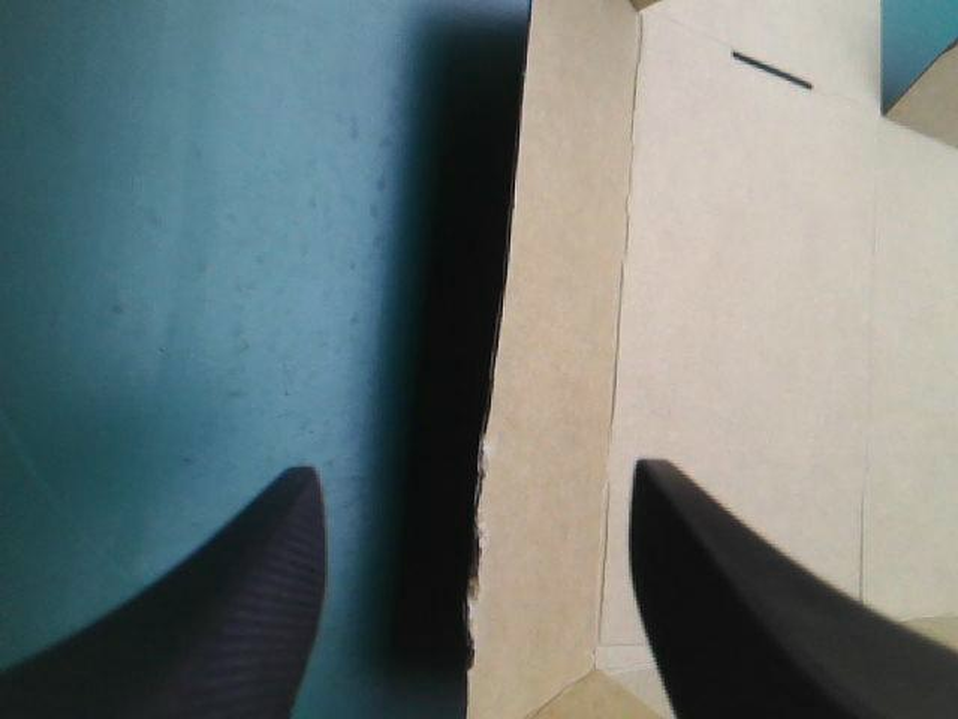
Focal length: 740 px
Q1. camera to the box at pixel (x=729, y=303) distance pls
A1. 34.2 cm

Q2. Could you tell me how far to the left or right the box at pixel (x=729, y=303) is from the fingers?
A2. right: 11.8 cm

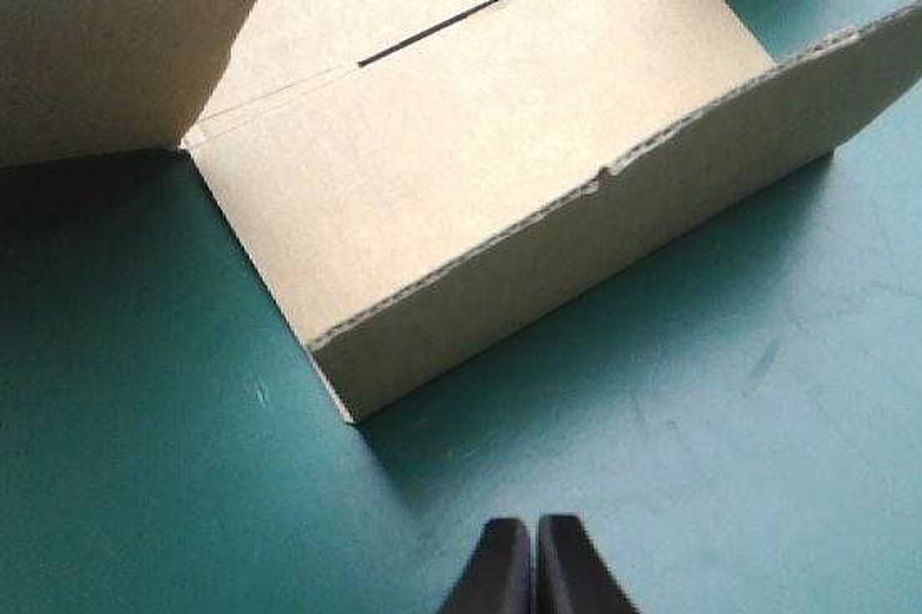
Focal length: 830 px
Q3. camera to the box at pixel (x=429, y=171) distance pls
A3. 24.8 cm

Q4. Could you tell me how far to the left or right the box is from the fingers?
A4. left: 3.0 cm

